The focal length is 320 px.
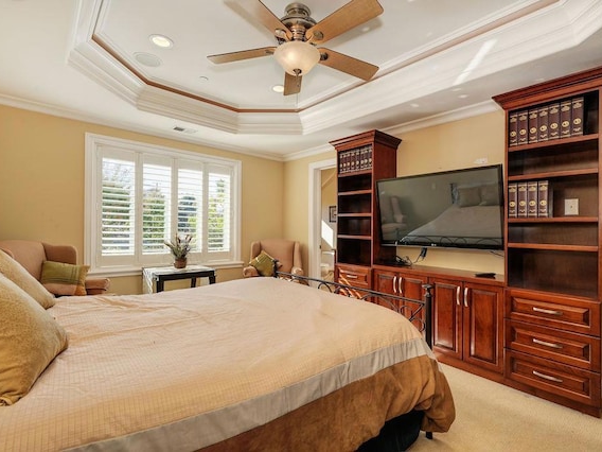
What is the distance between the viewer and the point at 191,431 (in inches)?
40.1

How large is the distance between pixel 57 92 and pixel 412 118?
150 inches

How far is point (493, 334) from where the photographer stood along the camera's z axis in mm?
2846

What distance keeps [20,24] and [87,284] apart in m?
2.27

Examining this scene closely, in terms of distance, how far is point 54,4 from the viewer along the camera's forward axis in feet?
6.65

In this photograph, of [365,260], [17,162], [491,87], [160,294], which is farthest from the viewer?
[365,260]

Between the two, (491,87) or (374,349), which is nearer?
(374,349)

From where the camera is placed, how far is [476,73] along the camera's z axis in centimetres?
272

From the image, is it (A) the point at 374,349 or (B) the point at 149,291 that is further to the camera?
(B) the point at 149,291

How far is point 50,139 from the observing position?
3.63 metres

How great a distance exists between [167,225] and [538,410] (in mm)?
4454

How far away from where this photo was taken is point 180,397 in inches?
41.4

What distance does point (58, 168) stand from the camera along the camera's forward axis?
368cm

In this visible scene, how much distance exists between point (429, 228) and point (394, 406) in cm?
229

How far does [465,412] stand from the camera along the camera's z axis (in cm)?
237

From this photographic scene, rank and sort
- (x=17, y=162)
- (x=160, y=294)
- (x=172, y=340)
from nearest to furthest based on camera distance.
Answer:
(x=172, y=340) → (x=160, y=294) → (x=17, y=162)

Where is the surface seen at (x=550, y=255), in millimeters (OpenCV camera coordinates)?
(2269, 264, 2908)

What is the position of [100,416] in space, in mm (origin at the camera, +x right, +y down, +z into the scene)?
(-587, 555, 930)

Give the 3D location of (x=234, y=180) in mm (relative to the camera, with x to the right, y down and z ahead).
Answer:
(-1084, -740, 5219)

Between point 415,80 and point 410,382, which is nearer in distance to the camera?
point 410,382

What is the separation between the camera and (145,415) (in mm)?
979

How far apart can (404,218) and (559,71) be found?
72.0 inches

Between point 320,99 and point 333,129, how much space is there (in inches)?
18.6
